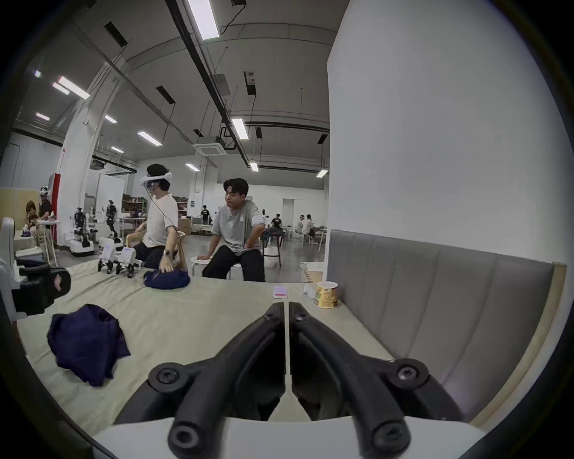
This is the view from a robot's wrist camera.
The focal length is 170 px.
Taking depth into account, the spot at (330, 313) and the spot at (288, 216) are 24 ft apart.
When the spot at (278, 187) and the spot at (288, 267) are compared by distance to the camera, the closer is the spot at (288, 267).
Measured point to point, the spot at (288, 267) and the spot at (278, 187) are 18 ft apart.
Of the spot at (343, 273) and the spot at (288, 216), the one sitting further away is the spot at (288, 216).
From the viewpoint of this photo, the spot at (330, 313) is 2 ft away.
Looking at the spot at (267, 178) and the spot at (151, 214), what sits nearer the lens is the spot at (151, 214).
